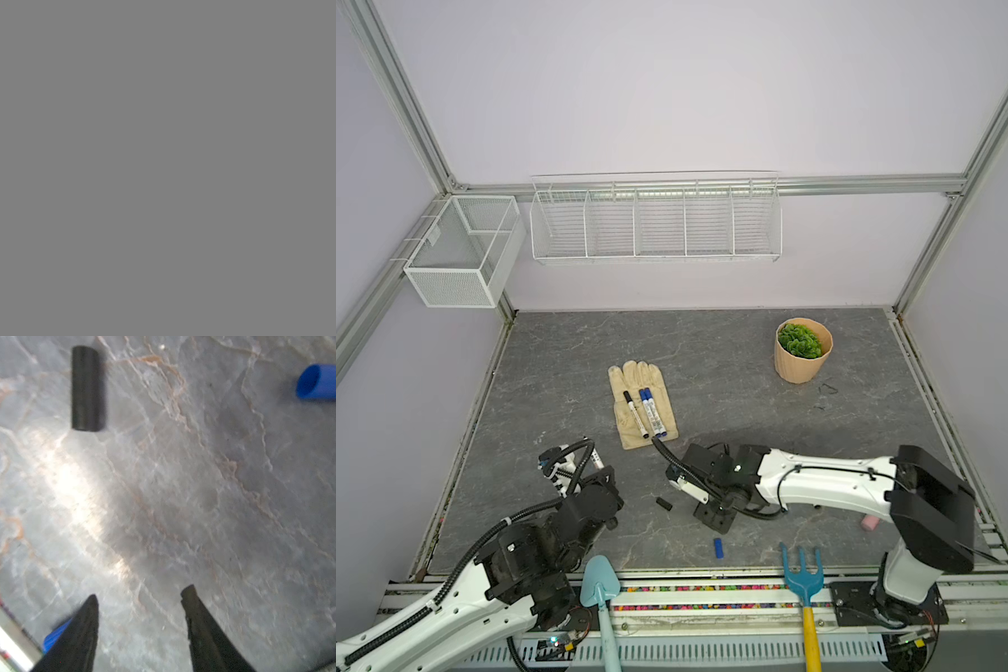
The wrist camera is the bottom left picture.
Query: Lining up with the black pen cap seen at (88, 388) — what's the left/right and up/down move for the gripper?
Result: 1.0 in to the left, 3.6 in up
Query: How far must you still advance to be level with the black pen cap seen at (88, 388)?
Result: 1.6 in
